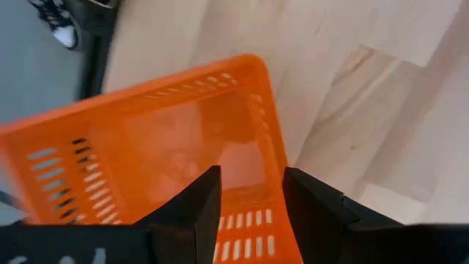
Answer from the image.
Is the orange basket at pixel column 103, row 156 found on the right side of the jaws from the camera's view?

No.

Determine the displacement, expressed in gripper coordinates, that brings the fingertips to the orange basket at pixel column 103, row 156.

0.110 m to the left, 0.025 m down, 0.068 m forward.

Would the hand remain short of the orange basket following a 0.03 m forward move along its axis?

Yes.

